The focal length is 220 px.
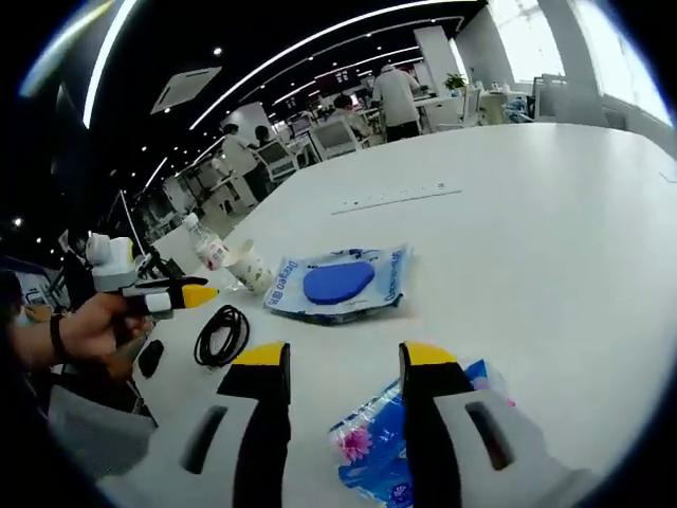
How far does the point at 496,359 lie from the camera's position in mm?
148

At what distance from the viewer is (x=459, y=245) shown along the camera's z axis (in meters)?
0.280

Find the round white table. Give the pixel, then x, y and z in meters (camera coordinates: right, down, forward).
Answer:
(528,213), at (0.296, -0.059, 0.261)

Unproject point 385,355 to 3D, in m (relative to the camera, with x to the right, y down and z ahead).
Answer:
(0.043, 0.105, 0.204)

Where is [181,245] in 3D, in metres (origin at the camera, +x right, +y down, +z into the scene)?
(-1.504, -0.050, 1.707)

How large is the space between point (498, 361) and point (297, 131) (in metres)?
3.830

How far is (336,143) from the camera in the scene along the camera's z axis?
87.28 inches

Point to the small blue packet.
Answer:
(379,446)

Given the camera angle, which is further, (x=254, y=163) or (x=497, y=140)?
(x=254, y=163)

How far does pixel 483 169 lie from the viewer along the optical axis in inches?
16.49

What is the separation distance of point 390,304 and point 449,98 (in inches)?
113.54

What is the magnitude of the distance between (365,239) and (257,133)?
2836 millimetres

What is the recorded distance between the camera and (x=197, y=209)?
4615 millimetres

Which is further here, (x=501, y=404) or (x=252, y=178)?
(x=252, y=178)

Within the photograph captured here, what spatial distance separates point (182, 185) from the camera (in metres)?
4.517

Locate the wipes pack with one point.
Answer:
(339, 284)

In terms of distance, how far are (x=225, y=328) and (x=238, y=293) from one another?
8.9cm

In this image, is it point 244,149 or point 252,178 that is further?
point 252,178

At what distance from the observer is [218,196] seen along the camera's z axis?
4543mm

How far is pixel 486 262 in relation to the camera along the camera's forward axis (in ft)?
0.775
